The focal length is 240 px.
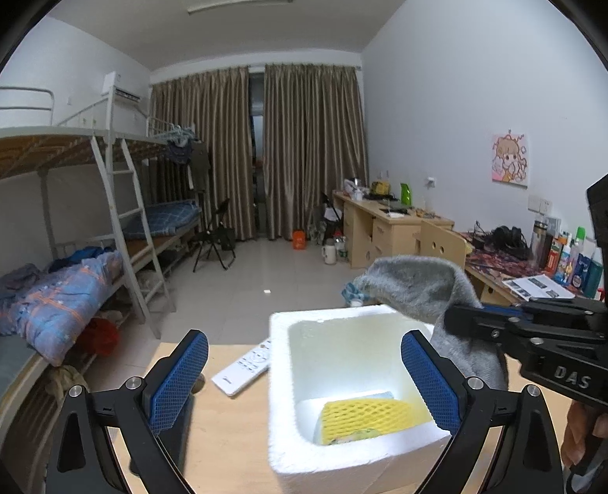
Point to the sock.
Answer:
(419, 288)

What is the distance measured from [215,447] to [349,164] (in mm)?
3582

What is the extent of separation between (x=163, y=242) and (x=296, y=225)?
189.7 cm

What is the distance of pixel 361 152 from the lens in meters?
3.293

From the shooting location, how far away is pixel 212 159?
3.160 m

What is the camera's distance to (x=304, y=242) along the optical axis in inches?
126.23

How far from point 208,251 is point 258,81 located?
2644mm

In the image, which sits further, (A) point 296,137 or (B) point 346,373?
(A) point 296,137

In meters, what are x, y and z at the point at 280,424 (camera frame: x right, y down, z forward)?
(-0.015, 0.113, 0.122)

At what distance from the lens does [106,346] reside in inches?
41.51

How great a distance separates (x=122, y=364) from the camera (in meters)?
1.092

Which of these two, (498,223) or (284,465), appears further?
(498,223)

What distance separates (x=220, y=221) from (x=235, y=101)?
5.937 ft

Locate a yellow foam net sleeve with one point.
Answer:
(365, 414)

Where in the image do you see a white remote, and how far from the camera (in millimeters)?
(246, 366), 344 millimeters

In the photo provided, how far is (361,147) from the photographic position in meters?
3.270

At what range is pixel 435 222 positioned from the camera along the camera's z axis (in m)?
1.539

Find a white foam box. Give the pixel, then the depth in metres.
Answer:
(280, 382), 0.160 metres

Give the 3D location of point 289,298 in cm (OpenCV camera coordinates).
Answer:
(-12.6, 43.7, 201.0)

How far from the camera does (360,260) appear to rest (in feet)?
8.309

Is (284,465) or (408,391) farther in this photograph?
(408,391)
